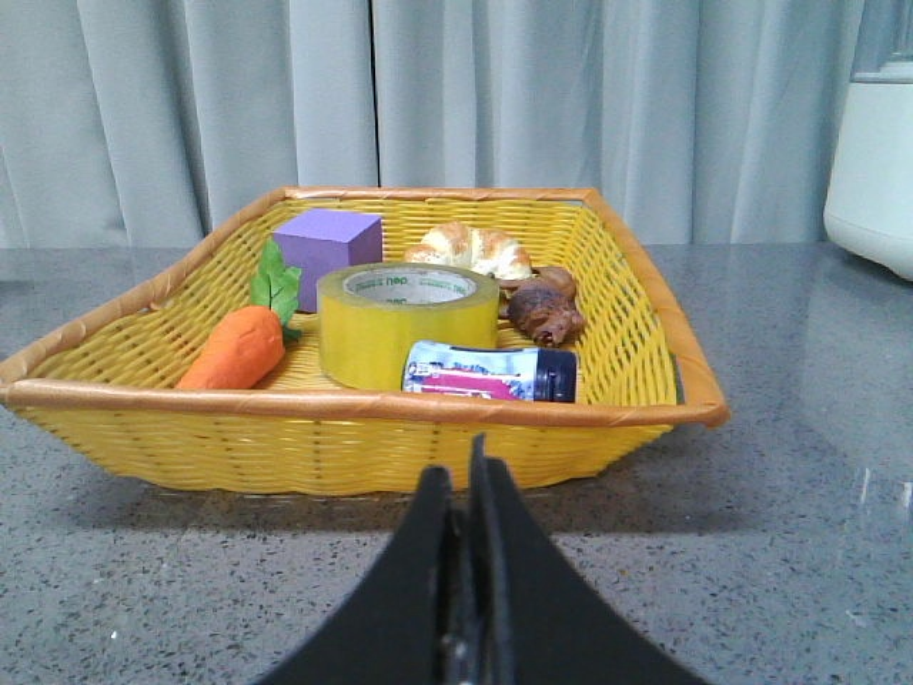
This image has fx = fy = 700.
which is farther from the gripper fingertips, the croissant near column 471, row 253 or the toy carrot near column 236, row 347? the croissant
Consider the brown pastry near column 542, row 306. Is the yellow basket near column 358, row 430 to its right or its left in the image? left
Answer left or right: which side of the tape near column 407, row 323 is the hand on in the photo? right
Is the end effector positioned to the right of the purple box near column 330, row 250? yes
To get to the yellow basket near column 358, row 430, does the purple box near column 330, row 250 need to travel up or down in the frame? down
